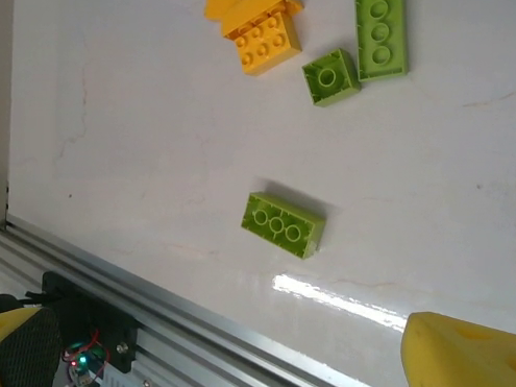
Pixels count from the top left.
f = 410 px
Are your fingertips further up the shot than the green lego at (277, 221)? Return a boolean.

False.

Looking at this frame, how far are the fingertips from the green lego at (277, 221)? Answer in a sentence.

The gap from the gripper tips to the green lego at (277, 221) is around 25.1 cm.

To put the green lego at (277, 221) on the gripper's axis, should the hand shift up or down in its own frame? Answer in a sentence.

For pointing at the green lego at (277, 221), the required vertical shift in the tool frame is down.

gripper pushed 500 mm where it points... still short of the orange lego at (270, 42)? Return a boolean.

false

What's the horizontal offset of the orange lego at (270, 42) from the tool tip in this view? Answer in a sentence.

The side-to-side move that centers the gripper on the orange lego at (270, 42) is 3.4 cm right.

